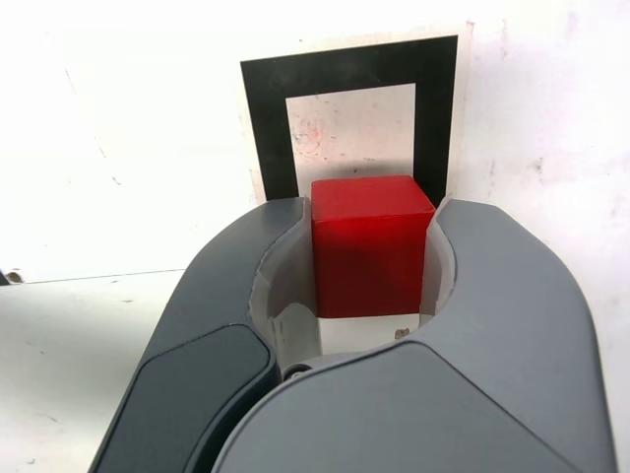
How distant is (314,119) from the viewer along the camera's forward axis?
0.187 metres

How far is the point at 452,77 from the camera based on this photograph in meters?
0.177

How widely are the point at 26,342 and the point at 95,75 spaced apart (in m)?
0.200

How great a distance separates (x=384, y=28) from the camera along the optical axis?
0.166 m

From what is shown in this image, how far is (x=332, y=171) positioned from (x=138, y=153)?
99 millimetres

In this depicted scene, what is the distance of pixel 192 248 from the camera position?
226 millimetres

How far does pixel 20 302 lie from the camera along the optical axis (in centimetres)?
24.6

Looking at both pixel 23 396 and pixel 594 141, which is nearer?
pixel 594 141

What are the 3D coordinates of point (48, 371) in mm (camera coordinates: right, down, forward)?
(-195, 99, 281)

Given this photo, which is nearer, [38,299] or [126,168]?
[126,168]

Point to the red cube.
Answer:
(368, 261)

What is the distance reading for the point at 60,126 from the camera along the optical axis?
0.186 metres

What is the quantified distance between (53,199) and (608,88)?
0.287 meters

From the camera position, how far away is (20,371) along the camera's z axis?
281mm

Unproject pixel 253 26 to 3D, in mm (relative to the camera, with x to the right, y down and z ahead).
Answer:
(-25, -91, 165)

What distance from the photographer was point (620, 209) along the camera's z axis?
8.49 inches

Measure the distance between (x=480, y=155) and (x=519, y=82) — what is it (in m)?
0.037

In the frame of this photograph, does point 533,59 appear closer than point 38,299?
Yes
